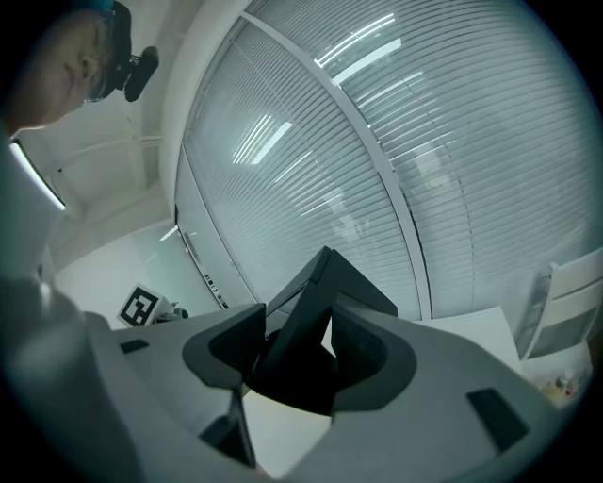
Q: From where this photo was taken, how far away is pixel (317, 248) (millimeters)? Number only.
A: 554
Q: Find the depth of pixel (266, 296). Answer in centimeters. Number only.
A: 96.7
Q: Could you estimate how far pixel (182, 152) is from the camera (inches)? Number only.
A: 37.7
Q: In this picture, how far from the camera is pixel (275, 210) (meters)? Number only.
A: 0.598
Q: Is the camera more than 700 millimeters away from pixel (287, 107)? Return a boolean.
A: false
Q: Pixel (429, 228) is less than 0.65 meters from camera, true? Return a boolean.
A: true
